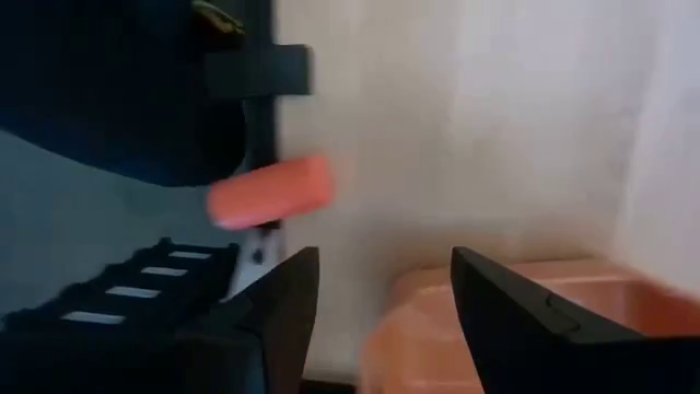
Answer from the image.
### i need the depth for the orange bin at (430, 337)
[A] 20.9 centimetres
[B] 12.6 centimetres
A

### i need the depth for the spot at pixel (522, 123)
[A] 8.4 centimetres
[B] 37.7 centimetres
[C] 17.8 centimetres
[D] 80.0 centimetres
C

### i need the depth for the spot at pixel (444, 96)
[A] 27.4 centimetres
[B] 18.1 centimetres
B

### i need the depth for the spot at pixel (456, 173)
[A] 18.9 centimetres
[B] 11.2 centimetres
A

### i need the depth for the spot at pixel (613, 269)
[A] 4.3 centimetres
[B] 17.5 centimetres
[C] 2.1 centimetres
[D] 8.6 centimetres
B

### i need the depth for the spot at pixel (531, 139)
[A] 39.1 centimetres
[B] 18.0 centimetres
B

